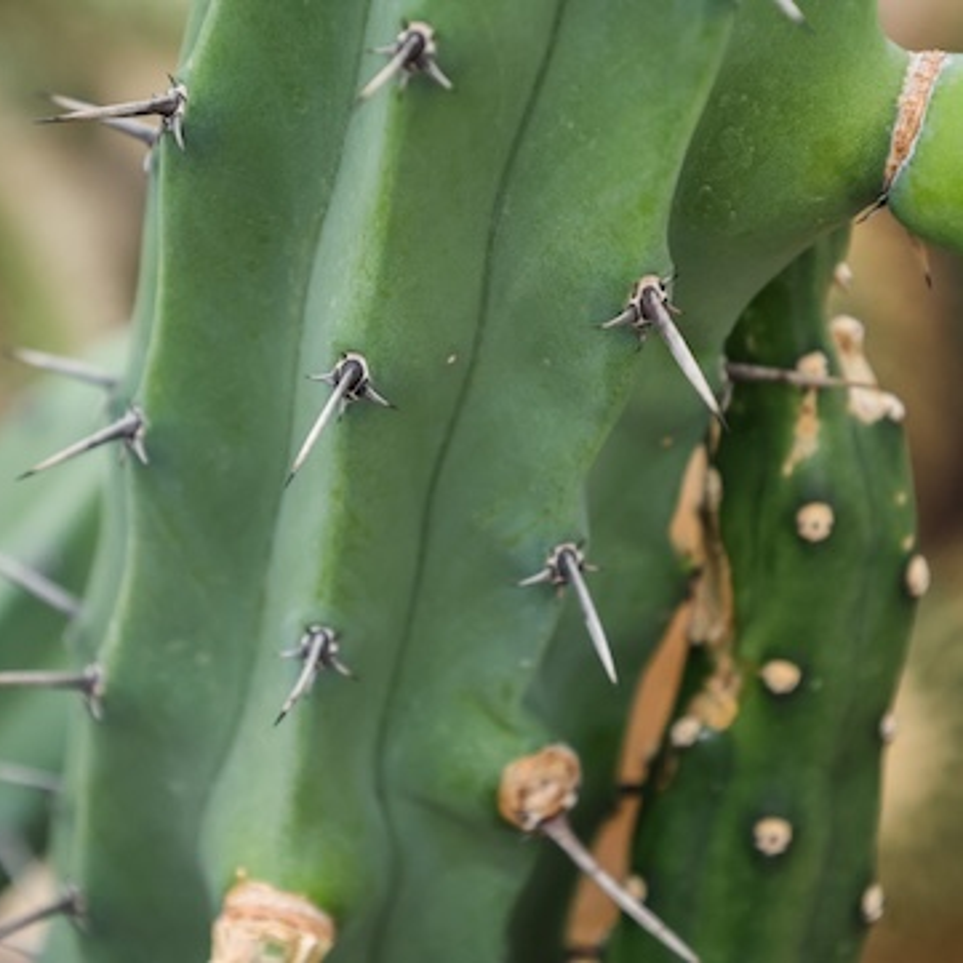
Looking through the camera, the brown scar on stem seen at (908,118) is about 343 mm away.
